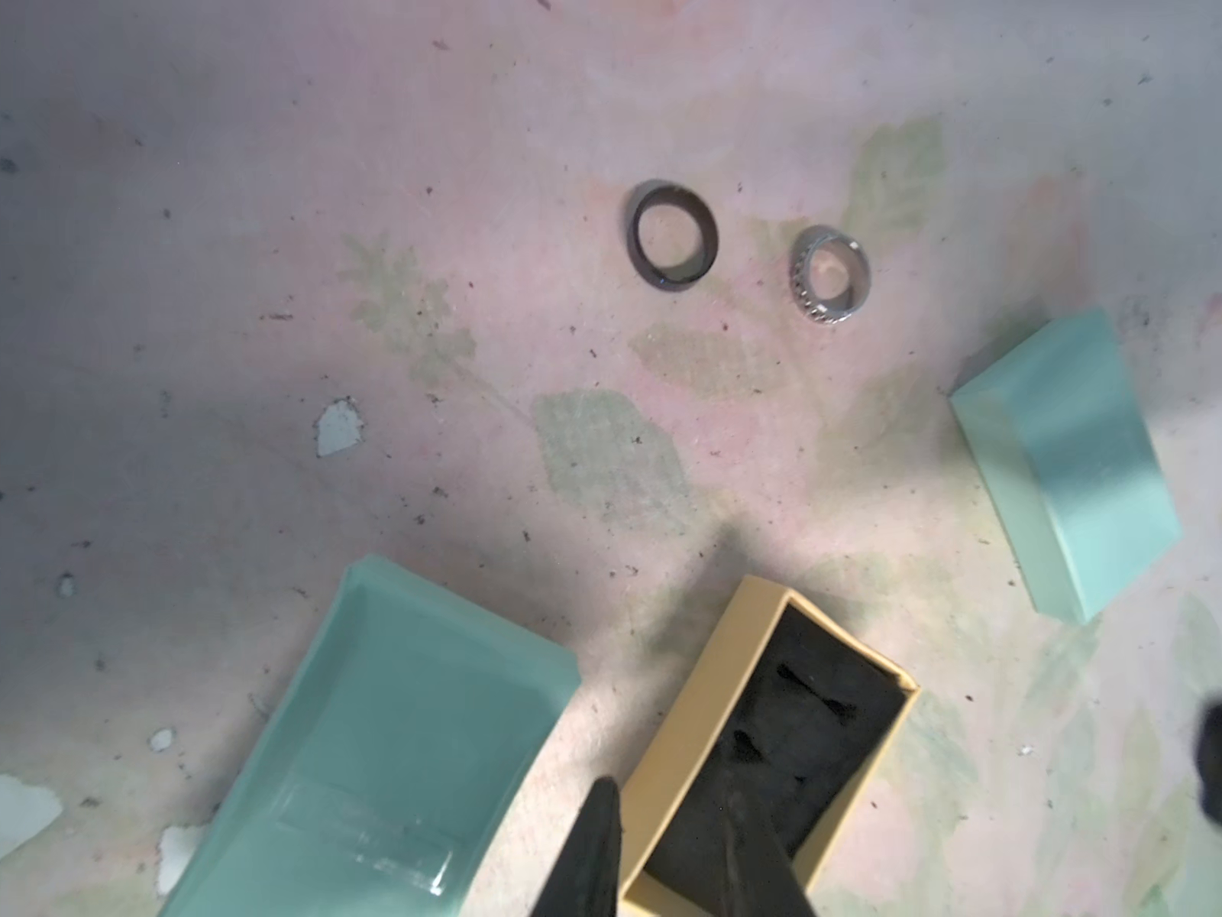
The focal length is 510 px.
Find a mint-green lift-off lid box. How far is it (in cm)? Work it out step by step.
Location: (1049, 415)
Endpoints: (994, 502), (1149, 438)
Size in the image = sqrt((1149 - 994)^2 + (502 - 438)^2) = 168 px
Actual size ≈ 5.1 cm
Depth = focal length * actual size / size in the image = 510 * 5.1 / 168 = 15.5 cm
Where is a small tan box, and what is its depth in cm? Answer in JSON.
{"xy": [651, 794], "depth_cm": 12.6}
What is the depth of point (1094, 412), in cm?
15.6
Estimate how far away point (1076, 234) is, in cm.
17.3
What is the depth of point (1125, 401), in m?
0.159
